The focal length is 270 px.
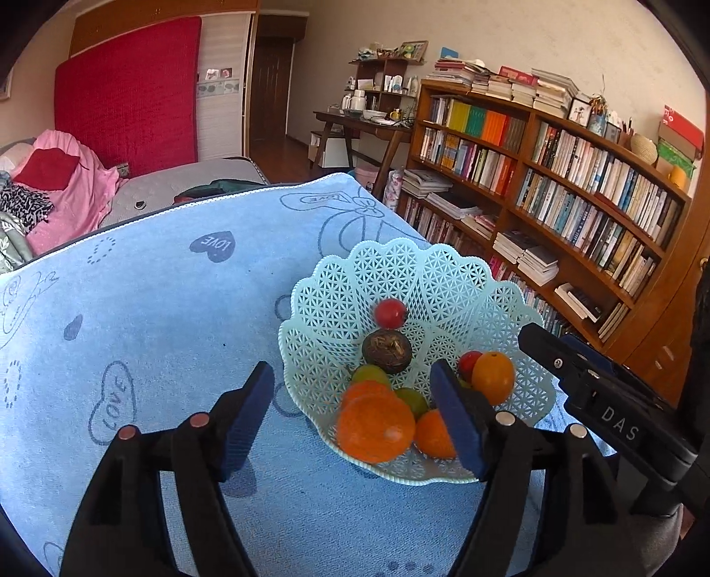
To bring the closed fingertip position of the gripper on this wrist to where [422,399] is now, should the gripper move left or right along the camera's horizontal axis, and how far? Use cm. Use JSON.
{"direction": "right", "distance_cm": 4.8}

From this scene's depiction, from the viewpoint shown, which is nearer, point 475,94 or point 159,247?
point 159,247

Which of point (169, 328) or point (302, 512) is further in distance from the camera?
point (169, 328)

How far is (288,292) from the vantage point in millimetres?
273

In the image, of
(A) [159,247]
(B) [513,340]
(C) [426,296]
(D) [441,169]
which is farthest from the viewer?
(D) [441,169]

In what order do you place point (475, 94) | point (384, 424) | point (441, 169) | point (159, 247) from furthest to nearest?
point (441, 169) → point (475, 94) → point (159, 247) → point (384, 424)

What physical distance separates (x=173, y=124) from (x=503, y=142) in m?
2.845

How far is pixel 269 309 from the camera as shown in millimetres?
254

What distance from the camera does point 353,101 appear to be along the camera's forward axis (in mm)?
1847

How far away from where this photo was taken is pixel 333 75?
264.9 centimetres

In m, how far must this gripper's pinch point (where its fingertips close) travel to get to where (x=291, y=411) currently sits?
0.089

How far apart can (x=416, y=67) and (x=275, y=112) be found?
3.713 m

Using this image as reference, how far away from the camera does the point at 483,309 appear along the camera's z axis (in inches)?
9.73

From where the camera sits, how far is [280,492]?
141mm

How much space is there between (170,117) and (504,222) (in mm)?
2986

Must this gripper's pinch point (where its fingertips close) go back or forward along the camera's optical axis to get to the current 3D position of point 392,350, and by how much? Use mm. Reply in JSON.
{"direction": "forward", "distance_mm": 72}

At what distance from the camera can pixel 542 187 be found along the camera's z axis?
0.988 meters

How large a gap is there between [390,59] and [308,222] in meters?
2.150

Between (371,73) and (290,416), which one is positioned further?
(371,73)

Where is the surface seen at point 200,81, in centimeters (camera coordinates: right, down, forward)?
(-167.3, -233.5, 197.2)

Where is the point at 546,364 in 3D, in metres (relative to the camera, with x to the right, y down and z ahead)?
(0.108, 0.040, 0.120)

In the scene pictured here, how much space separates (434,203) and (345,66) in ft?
7.497

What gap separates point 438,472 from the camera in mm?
122

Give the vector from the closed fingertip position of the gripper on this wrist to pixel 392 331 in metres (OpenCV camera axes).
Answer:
(0.032, -0.004, 0.085)

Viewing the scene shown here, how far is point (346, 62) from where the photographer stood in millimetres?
2326

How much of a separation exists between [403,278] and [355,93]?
2.272m

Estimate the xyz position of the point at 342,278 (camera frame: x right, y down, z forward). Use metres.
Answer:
(-0.009, -0.013, 0.242)
